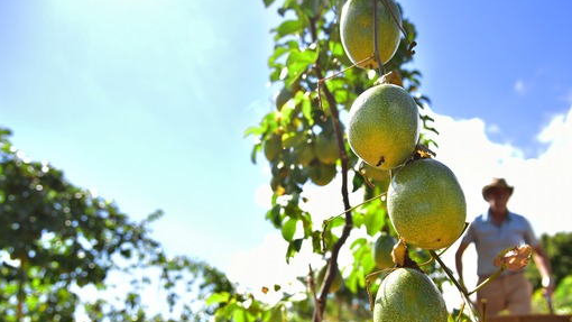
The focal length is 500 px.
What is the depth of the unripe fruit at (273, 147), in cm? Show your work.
Opposite edges: (272, 133), (272, 161)
Actual size ≈ 13.6 cm
Apparent size = 161 - 133 = 28 px
Distance = focal length · actual size / apparent size = 500 · 13.6 / 28 = 242.9 cm
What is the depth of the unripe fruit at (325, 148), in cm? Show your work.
Opposite edges: (323, 134), (323, 163)
Actual size ≈ 13.3 cm
Apparent size = 163 - 134 = 29 px
Distance = focal length · actual size / apparent size = 500 · 13.3 / 29 = 229.3 cm
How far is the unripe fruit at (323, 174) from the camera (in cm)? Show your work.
Opposite edges: (309, 173), (336, 173)
Actual size ≈ 12.3 cm
Apparent size = 336 - 309 = 27 px
Distance = focal length · actual size / apparent size = 500 · 12.3 / 27 = 227.8 cm
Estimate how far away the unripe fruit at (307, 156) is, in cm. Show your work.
Opposite edges: (307, 142), (307, 166)
Actual size ≈ 10.7 cm
Apparent size = 166 - 142 = 24 px
Distance = focal length · actual size / apparent size = 500 · 10.7 / 24 = 222.9 cm
